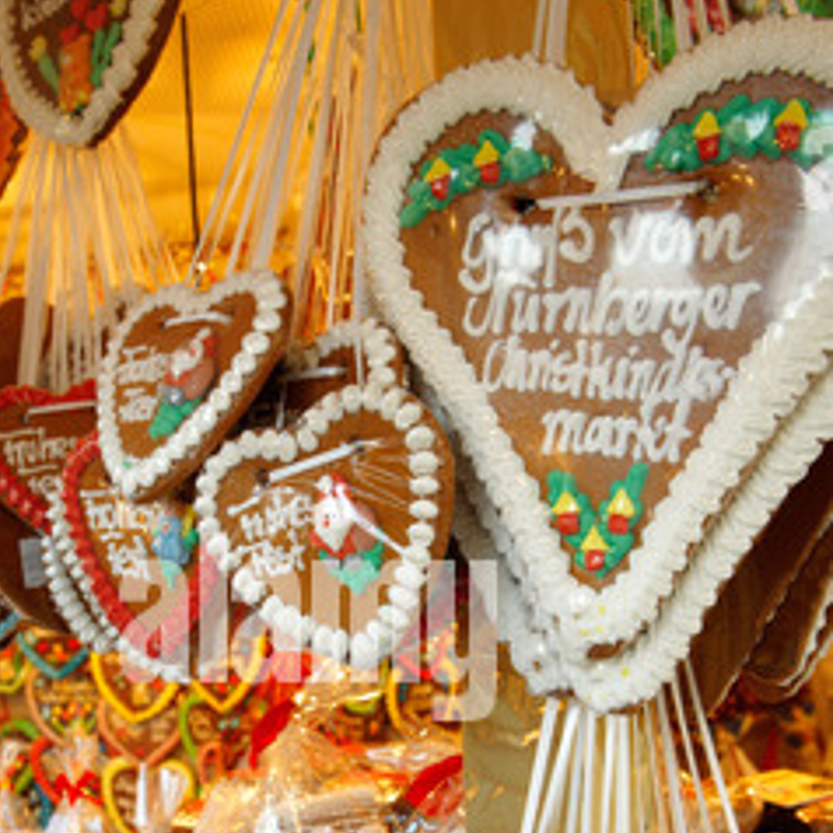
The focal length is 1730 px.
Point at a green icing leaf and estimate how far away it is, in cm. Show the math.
Pixel: (470, 173)
Opposite edges: (400, 211), (530, 148)
Span in pixels = √((530 - 400)² + (211 - 148)²) = 144 px
Physical span ≈ 7.7 cm
Distance = focal length × physical span / span in pixels = 1730 × 7.7 / 144 = 92.5 cm
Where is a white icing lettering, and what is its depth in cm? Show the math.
Pixel: (607, 323)
Opposite edges: (463, 302), (736, 348)
Span in pixels = √((736 - 463)² + (348 - 302)²) = 277 px
Physical span ≈ 13.9 cm
Distance = focal length × physical span / span in pixels = 1730 × 13.9 / 277 = 86.8 cm
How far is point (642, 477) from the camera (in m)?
0.862
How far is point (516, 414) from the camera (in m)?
0.912
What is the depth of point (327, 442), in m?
0.942
